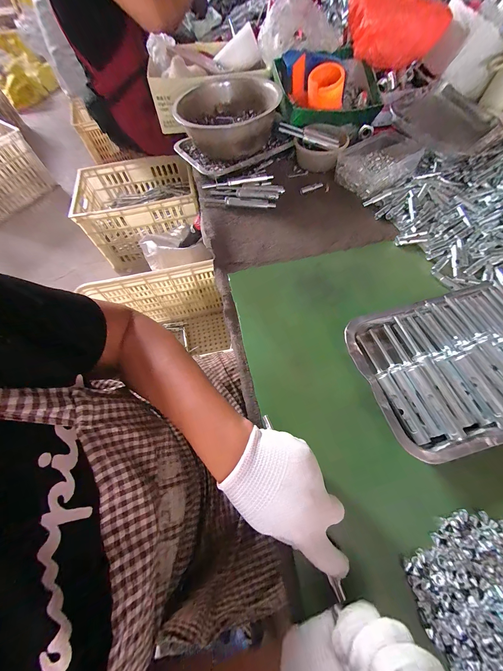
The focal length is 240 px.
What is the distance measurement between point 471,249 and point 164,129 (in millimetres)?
772

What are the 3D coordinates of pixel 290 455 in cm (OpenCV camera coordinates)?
(3.6, 11.0, 21.9)

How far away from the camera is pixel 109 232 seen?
1.029 m

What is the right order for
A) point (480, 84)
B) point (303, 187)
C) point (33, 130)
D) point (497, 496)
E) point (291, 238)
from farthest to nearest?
point (33, 130) > point (480, 84) > point (303, 187) > point (291, 238) > point (497, 496)

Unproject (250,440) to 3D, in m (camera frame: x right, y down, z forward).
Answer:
(-0.001, 0.099, 0.225)

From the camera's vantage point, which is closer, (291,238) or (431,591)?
(431,591)

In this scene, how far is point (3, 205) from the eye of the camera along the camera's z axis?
131.0 centimetres

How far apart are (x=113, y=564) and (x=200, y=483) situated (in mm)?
205

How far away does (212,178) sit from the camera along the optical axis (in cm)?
51.9

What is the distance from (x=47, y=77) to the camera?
1.698 meters

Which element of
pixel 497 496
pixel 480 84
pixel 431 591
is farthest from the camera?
pixel 480 84

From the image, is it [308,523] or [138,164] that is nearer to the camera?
[308,523]

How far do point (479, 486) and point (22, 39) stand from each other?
10.016ft

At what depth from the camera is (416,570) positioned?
0.230 meters

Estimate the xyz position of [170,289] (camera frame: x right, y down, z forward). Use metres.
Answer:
(-0.301, -0.173, 0.889)

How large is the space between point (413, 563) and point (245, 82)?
2.795 ft

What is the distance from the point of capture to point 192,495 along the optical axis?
340 millimetres

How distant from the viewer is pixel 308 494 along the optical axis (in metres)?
0.207

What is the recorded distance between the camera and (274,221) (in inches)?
18.49

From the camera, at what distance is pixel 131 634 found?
16.8 cm

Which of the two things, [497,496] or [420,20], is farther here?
[420,20]

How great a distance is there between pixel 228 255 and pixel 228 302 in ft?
0.327

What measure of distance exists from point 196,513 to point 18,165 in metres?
1.866
